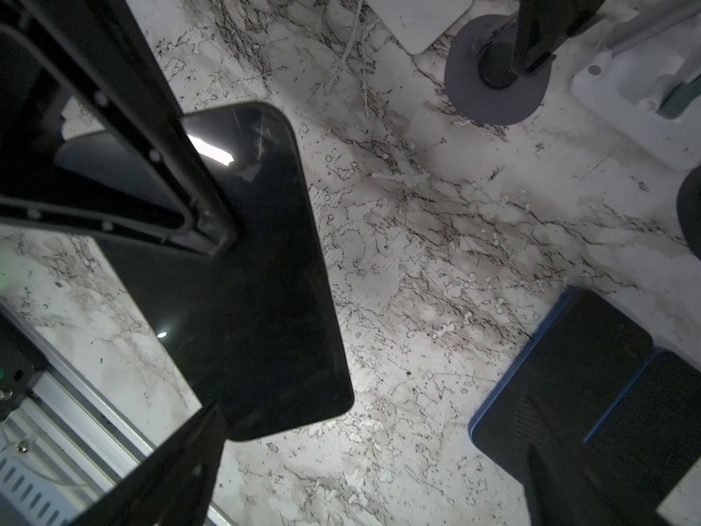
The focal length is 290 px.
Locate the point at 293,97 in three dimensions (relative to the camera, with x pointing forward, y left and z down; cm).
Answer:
(24.8, 4.9, -13.2)

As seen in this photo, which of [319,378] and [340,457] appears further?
[340,457]

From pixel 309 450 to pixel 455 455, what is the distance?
4.79 inches

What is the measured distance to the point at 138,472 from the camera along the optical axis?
0.07 meters

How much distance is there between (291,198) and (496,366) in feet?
0.73

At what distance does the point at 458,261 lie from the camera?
24.1 cm

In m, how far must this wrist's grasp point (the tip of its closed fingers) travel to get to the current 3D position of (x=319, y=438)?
0.18

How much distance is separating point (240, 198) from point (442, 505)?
28.0 centimetres

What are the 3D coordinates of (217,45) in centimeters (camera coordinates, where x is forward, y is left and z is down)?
(25.1, 11.5, -17.8)

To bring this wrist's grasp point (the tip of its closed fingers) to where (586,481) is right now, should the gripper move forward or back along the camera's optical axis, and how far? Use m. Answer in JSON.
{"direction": "back", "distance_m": 0.030}

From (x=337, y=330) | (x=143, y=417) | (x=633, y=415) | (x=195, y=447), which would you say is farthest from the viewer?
(x=143, y=417)

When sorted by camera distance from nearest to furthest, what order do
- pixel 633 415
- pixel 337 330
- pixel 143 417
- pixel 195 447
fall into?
pixel 195 447 < pixel 337 330 < pixel 633 415 < pixel 143 417

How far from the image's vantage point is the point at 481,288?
241mm

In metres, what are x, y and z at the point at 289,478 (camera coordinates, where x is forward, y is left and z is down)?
(0.258, 0.052, 0.172)

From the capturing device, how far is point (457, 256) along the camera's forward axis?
241 millimetres

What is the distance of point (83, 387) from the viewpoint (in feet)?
0.89

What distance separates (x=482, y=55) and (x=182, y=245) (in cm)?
25.6

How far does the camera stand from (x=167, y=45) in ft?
0.84

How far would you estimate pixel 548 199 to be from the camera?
0.768ft

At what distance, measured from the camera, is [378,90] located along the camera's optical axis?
9.52 inches

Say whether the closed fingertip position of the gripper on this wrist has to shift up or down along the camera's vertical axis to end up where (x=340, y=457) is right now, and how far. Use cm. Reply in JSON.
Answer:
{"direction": "down", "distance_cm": 10.7}

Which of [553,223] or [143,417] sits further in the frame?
[143,417]

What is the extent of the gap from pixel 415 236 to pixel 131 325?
260mm

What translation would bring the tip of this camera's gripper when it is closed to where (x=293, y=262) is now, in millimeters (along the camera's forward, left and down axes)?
(16, 21, -48)

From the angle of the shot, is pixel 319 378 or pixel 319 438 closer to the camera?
pixel 319 378

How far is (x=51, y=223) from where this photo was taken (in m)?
0.08

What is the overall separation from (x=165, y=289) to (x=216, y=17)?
25.7 cm
